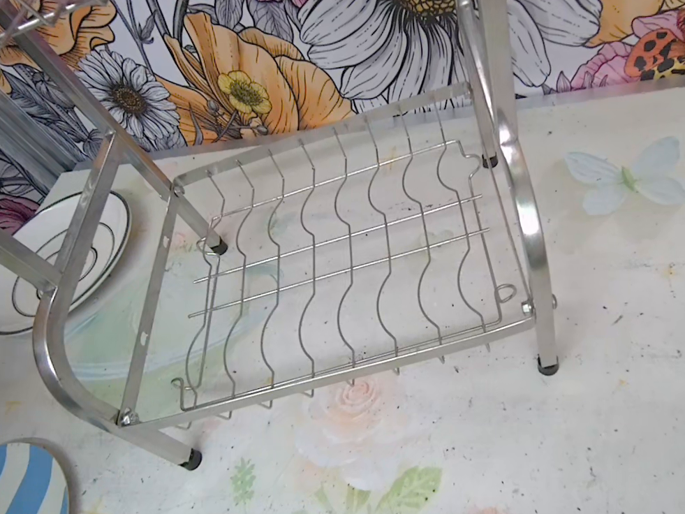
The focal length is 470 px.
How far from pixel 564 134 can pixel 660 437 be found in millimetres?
304

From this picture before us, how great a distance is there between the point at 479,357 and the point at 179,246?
1.225 ft

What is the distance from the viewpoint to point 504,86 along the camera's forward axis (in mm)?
249

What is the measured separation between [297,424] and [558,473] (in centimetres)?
21.0

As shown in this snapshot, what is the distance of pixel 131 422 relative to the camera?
0.354 meters

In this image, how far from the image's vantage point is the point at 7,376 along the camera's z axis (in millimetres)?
558

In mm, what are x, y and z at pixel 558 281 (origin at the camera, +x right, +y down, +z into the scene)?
(185, 20, 372)

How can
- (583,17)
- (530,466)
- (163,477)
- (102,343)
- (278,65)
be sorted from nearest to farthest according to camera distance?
(530,466)
(163,477)
(583,17)
(102,343)
(278,65)

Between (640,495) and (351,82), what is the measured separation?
509mm

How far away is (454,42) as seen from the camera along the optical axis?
52.9cm

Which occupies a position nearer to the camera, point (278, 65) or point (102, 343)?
point (102, 343)

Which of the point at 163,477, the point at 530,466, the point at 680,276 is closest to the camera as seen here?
the point at 530,466

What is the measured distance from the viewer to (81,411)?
0.340 metres

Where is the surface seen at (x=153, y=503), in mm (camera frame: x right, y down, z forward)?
(-149, 189, 399)

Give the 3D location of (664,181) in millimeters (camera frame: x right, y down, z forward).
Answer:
(293, -66, 390)

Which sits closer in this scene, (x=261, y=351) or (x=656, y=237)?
(x=656, y=237)

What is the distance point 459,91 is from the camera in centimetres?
44.1

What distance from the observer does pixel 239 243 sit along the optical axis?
0.552 metres

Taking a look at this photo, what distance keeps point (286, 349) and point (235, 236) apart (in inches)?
6.59

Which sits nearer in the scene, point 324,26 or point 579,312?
point 579,312

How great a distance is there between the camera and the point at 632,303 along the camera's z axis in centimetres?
33.5

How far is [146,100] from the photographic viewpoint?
71.0cm

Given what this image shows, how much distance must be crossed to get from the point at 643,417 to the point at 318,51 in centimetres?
49.6
